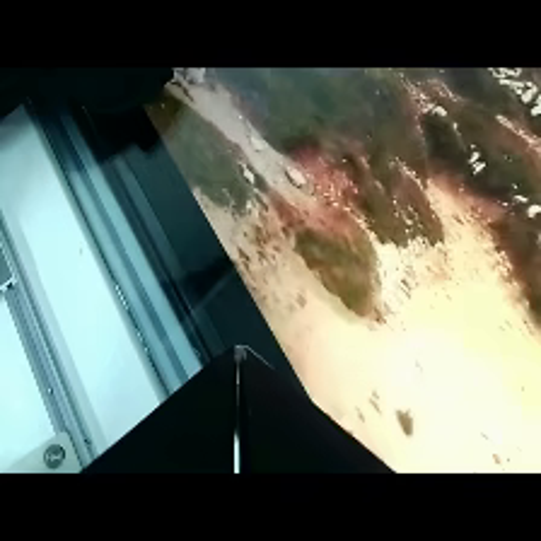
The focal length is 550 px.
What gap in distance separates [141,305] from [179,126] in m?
0.178

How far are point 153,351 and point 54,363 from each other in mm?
111

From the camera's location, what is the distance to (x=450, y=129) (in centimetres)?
42.2

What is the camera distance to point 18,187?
615 millimetres

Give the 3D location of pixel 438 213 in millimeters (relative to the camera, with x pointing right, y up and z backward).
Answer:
(151, 64, -411)

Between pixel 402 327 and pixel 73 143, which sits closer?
pixel 402 327

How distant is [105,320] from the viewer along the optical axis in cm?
53.1

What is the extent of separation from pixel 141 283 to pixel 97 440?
0.149m

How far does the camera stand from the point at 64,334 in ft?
1.794

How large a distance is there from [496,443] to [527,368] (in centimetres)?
5.4

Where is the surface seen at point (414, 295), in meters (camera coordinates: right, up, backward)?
(0.132, 0.003, -0.406)

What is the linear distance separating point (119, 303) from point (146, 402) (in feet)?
0.331

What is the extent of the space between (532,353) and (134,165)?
394 millimetres

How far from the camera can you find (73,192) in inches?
23.03

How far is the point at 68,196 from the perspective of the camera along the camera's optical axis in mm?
586

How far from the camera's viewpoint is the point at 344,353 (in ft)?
1.376

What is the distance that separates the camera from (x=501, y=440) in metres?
0.365

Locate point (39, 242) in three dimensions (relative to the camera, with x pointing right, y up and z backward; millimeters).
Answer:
(-206, 61, -587)

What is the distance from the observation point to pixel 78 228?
57.1cm

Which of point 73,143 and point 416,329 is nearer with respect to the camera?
point 416,329

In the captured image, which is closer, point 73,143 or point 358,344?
point 358,344
